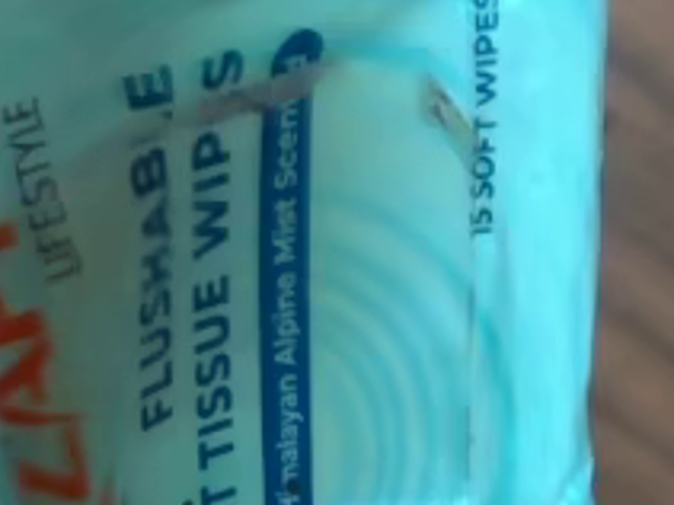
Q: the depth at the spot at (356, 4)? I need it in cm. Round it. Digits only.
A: 10
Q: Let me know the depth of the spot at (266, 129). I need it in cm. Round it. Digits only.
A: 9
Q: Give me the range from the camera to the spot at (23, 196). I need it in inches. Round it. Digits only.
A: 3
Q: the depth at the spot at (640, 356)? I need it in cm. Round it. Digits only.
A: 13
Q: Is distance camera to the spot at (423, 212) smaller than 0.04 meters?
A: no
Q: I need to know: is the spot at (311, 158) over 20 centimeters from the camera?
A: no
